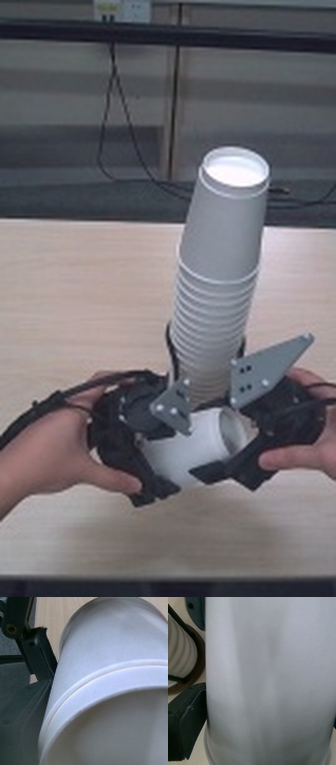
Give the depth of the cup at (139, 728) relative to the camera.
[A] 0.293 m
[B] 0.616 m
[C] 0.066 m
[D] 0.139 m
Answer:
[C] 0.066 m
Along the viewing direction, how far away is pixel (14, 665)?
[A] 0.673 m
[B] 0.377 m
Answer:
[B] 0.377 m
Estimate depth: pixel (65, 736).
[A] 0.039 m
[B] 0.068 m
[C] 0.119 m
[D] 0.022 m
Answer:
[B] 0.068 m
depth of pixel (42, 645)
[A] 0.118 m
[B] 0.036 m
[C] 0.065 m
[D] 0.020 m
Answer:
[A] 0.118 m
What is the direct line distance between pixel (55, 625) and the cup at (139, 728)?
[A] 0.398 m
[B] 0.263 m
[C] 0.174 m
Answer:
[B] 0.263 m
Estimate the camera's range to pixel (43, 705).
[A] 0.082 m
[B] 0.141 m
Answer:
[A] 0.082 m
